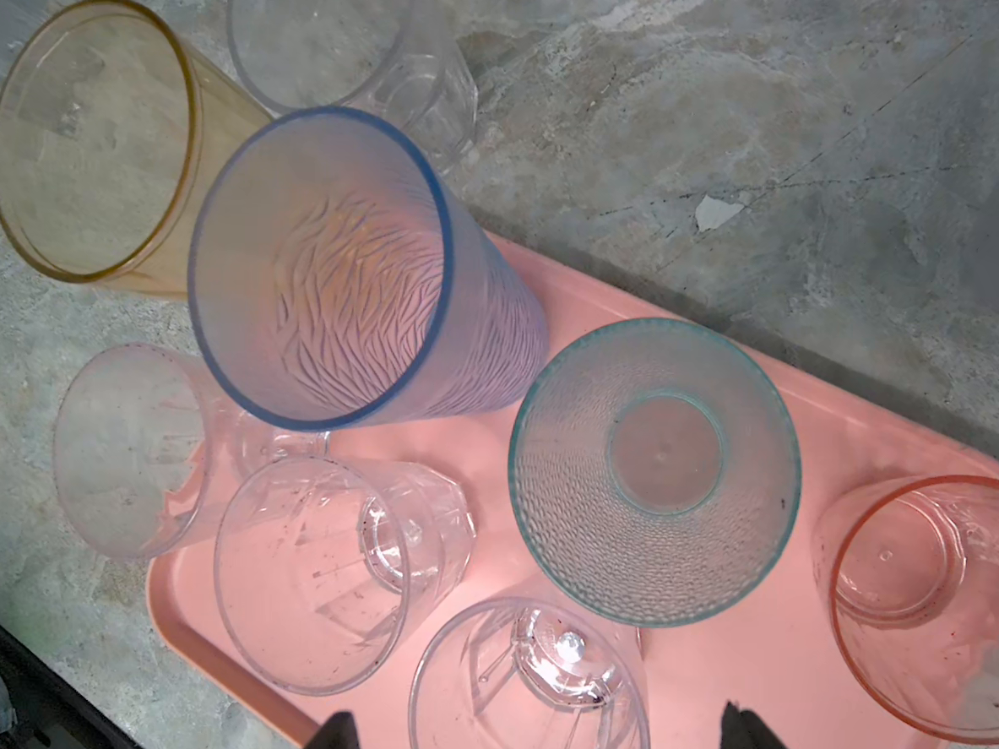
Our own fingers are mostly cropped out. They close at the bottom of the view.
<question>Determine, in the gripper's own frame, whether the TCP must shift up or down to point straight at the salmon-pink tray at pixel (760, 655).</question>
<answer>down</answer>
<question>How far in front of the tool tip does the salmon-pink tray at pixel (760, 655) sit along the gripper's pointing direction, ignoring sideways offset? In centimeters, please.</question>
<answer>12.4</answer>
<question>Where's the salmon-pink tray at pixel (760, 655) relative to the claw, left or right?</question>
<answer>right</answer>
